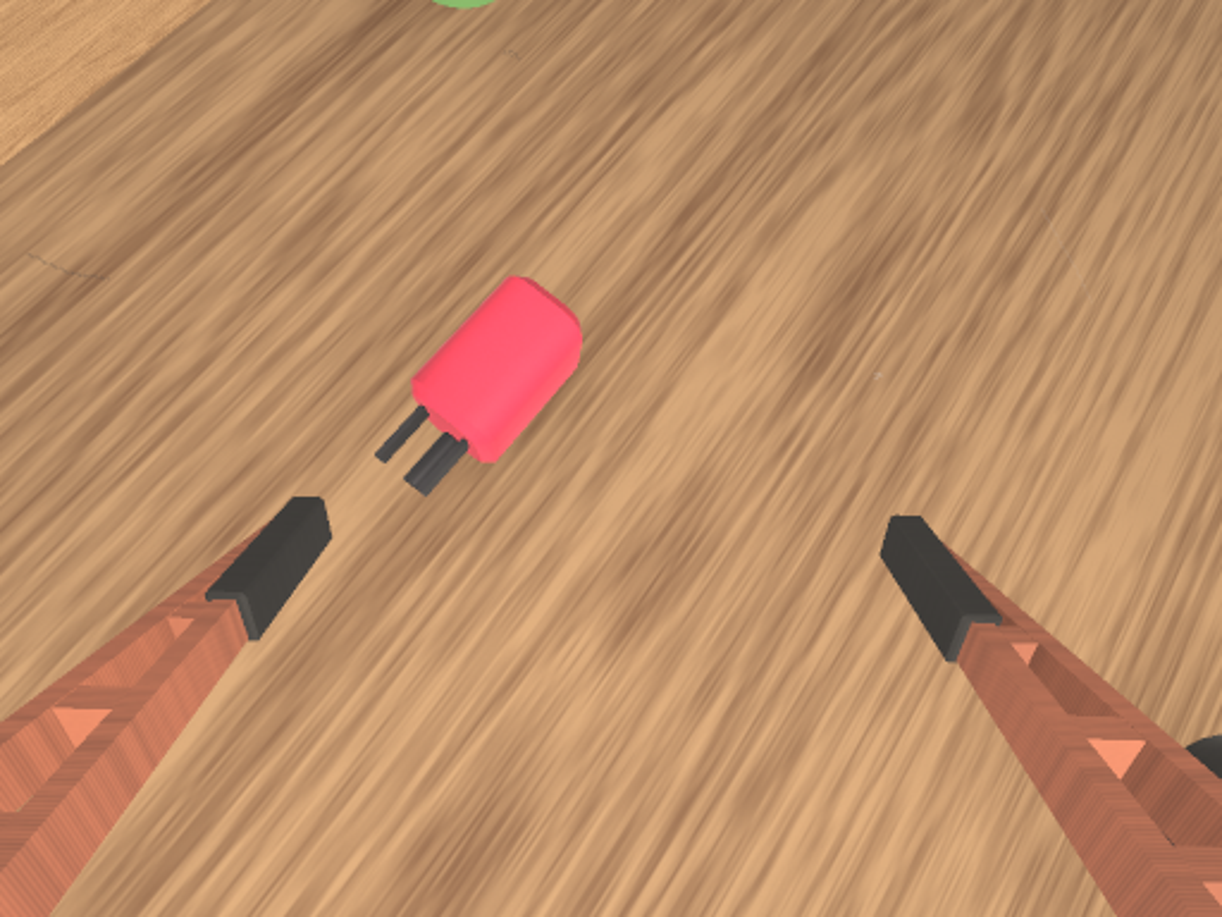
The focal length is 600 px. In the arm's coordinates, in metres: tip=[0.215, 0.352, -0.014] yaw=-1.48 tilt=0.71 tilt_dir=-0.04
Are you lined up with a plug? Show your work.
Plug: at (490, 378)
Where the gripper would land if lowered straight down: (583, 547)
Offset right in the picture ≈ -0.025 m
Offset up in the picture ≈ 0.035 m
Picture right, in the arm's axes = (cos(yaw), sin(yaw)) = (cos(-1.48), sin(-1.48)) = (0.091, -0.996)
Picture up, in the arm's axes = (-sin(yaw), cos(yaw)) = (0.996, 0.091)
Move = offset right · picture right + offset up · picture up = -0.025 · (0.091, -0.996) + 0.035 · (0.996, 0.091) = (0.033, 0.028) m
Target = tip + move = (0.215, 0.352) + (0.033, 0.028) = (0.248, 0.380) m
Distance to move = √(0.033² + 0.028²) = 0.043 m
Lined up (within 0.02 m)? 0.043 ≥ 0.02, so no
